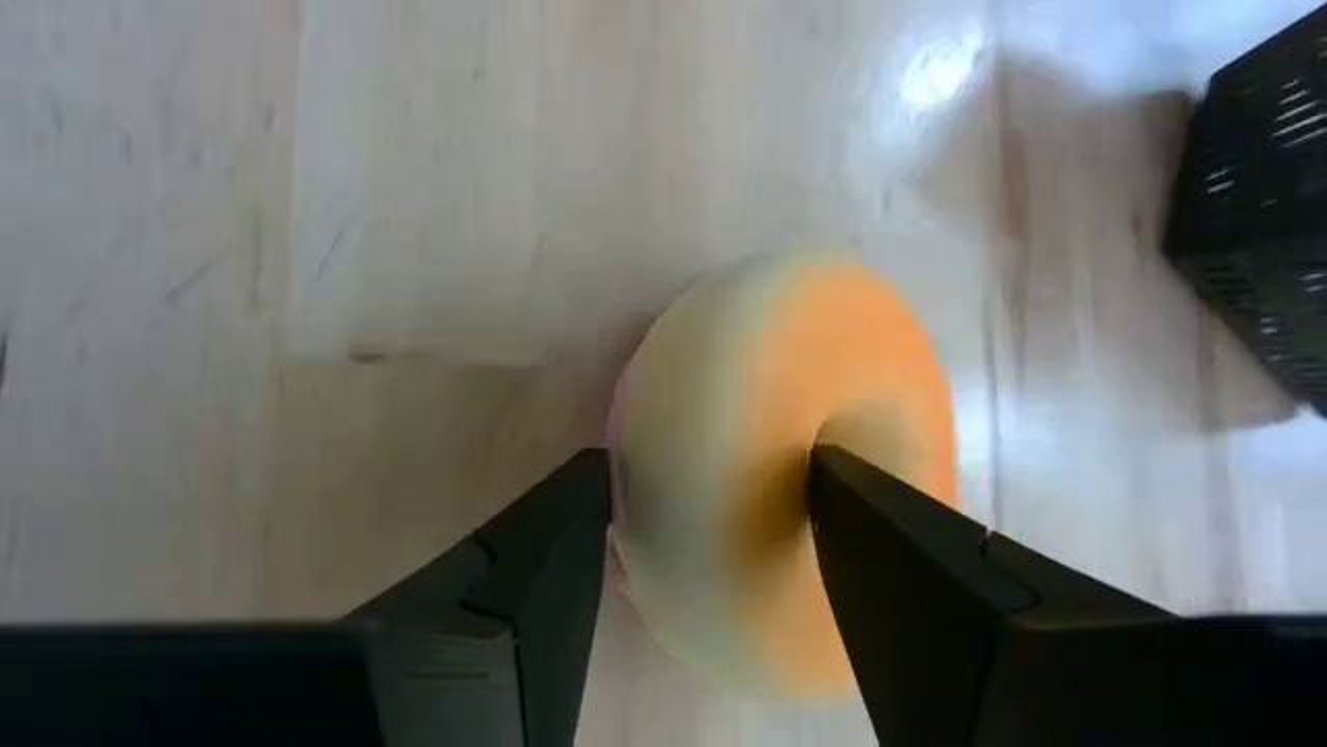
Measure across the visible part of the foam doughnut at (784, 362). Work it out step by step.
True size ≈ 7.1 cm
Edges: (774, 261), (793, 694)
Apparent size = √((793 − 774)² + (694 − 261)²) = 433 px
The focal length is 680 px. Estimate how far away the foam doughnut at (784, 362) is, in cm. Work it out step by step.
Depth = focal length × true size / apparent size = 680 × 7.1 / 433 = 11.2 cm
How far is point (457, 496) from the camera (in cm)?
12.0
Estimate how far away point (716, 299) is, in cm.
11.3
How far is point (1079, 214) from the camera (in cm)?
21.7
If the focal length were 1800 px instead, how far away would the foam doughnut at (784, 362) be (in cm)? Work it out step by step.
Depth = focal length × true size / apparent size = 1800 × 7.1 / 433 = 29.5 cm
